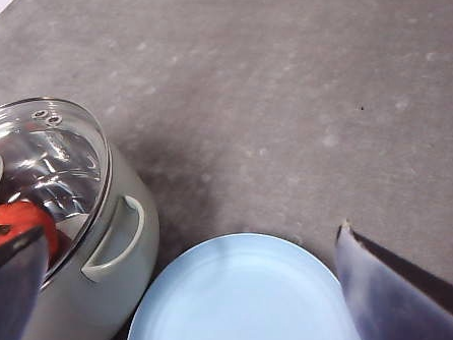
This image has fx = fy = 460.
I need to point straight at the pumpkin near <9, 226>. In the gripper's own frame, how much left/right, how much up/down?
Move 17.3 centimeters left and 15.4 centimeters down.

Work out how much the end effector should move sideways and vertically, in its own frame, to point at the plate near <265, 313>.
Go 6.7 centimeters right and 21.4 centimeters down.

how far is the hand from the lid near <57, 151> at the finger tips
Around 40.3 centimeters to the lid near <57, 151>.

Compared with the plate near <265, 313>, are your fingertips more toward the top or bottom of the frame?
The fingertips are nearer the top of the frame than the plate near <265, 313>.

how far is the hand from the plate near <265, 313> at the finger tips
Around 31.1 centimeters to the plate near <265, 313>.

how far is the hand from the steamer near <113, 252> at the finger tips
Around 26.0 centimeters to the steamer near <113, 252>.

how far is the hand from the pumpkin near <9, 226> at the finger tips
Around 35.2 centimeters to the pumpkin near <9, 226>.

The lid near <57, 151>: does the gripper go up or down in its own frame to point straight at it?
Go down.

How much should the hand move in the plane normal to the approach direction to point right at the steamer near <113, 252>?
Shift 6.5 centimeters left and 14.4 centimeters down.

